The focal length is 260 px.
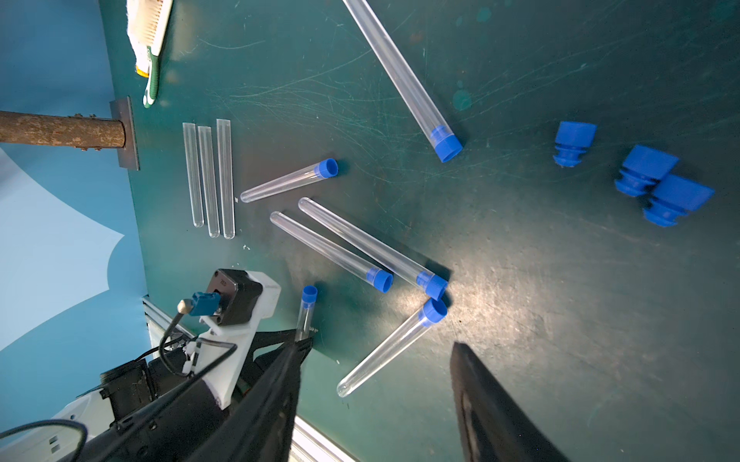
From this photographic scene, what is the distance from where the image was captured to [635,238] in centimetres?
13.3

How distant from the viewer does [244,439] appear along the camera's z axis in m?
0.065

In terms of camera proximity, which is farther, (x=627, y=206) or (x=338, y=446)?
(x=338, y=446)

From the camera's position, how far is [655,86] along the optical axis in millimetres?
122

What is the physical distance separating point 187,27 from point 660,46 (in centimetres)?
49.2

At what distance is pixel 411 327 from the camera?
0.217m

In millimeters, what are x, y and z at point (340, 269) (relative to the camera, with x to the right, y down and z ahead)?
(-29, 49, 255)

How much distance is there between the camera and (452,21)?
0.550 ft

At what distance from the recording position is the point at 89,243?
0.602 m

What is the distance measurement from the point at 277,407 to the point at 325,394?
0.259 metres

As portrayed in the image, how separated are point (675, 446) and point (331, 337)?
245 mm

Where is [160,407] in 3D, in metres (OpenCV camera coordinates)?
(-0.142, 0.121, 0.176)

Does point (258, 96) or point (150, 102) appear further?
point (150, 102)

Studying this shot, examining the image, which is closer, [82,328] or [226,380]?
[226,380]

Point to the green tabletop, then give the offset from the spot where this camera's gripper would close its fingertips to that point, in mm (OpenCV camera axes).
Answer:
(520, 320), offset (97, 13, 74)

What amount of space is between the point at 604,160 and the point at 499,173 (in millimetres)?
50

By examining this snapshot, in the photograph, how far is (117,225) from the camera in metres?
0.634

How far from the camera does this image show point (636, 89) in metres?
0.125
